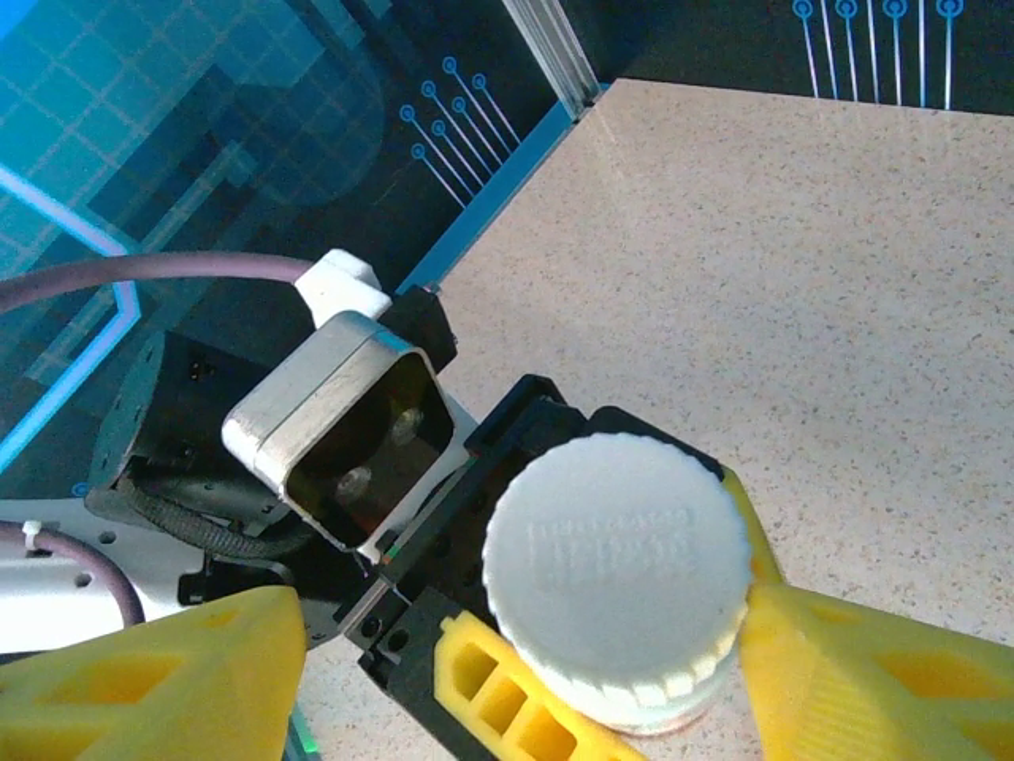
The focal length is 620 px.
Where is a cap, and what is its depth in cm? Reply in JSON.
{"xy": [618, 547], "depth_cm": 9.5}
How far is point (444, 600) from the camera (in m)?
0.156
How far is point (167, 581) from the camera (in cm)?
25.0
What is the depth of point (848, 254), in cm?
46.1
